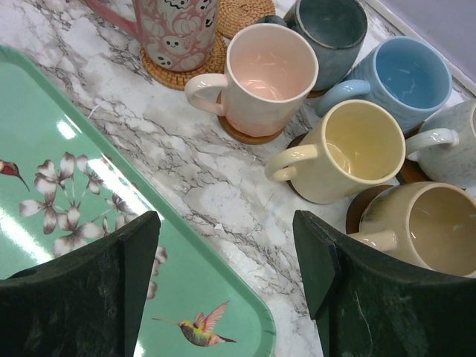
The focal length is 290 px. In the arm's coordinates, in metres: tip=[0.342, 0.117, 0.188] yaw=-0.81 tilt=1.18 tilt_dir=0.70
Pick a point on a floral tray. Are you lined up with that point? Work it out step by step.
Floral tray: pixel (71, 190)
Spot straight below the gripper: (206, 243)
Error right in the image ~ -0.140 m
Error up in the image ~ 0.053 m
Image right, in the arm's axes = (cos(yaw), sin(yaw)) = (cos(-0.81), sin(-0.81)) = (0.689, -0.724)
Image up, in the arm's axes = (-sin(yaw), cos(yaw)) = (0.724, 0.689)
Move = error right * image right + error up * image up = -0.140 * (0.689, -0.724) + 0.053 * (0.724, 0.689) = (-0.058, 0.138) m
New position = tip + move = (0.342, 0.117) + (-0.058, 0.138) = (0.284, 0.255) m
Length of the move = sqrt((-0.058)**2 + 0.138**2) = 0.150 m
Lined up (within 0.02 m)? 0.150 >= 0.02, so no
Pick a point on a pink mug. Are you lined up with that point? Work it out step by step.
Pink mug: pixel (174, 30)
Spot straight below the gripper: (206, 243)
Error right in the image ~ -0.042 m
Error up in the image ~ 0.198 m
Image right, in the arm's axes = (cos(yaw), sin(yaw)) = (cos(-0.81), sin(-0.81)) = (0.689, -0.724)
Image up, in the arm's axes = (-sin(yaw), cos(yaw)) = (0.724, 0.689)
Move = error right * image right + error up * image up = -0.042 * (0.689, -0.724) + 0.198 * (0.724, 0.689) = (0.114, 0.167) m
New position = tip + move = (0.342, 0.117) + (0.114, 0.167) = (0.456, 0.284) m
Length of the move = sqrt(0.114**2 + 0.167**2) = 0.202 m
Lined up (within 0.02 m)? 0.202 >= 0.02, so no
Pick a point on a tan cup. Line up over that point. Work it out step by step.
Tan cup: pixel (352, 152)
Spot straight below the gripper: (206, 243)
Error right in the image ~ 0.159 m
Error up in the image ~ 0.099 m
Image right, in the arm's axes = (cos(yaw), sin(yaw)) = (cos(-0.81), sin(-0.81)) = (0.689, -0.724)
Image up, in the arm's axes = (-sin(yaw), cos(yaw)) = (0.724, 0.689)
Move = error right * image right + error up * image up = 0.159 * (0.689, -0.724) + 0.099 * (0.724, 0.689) = (0.181, -0.047) m
New position = tip + move = (0.342, 0.117) + (0.181, -0.047) = (0.523, 0.070) m
Length of the move = sqrt(0.181**2 + (-0.047)**2) = 0.187 m
Lined up before the move (within 0.02 m)? 0.187 >= 0.02, so no
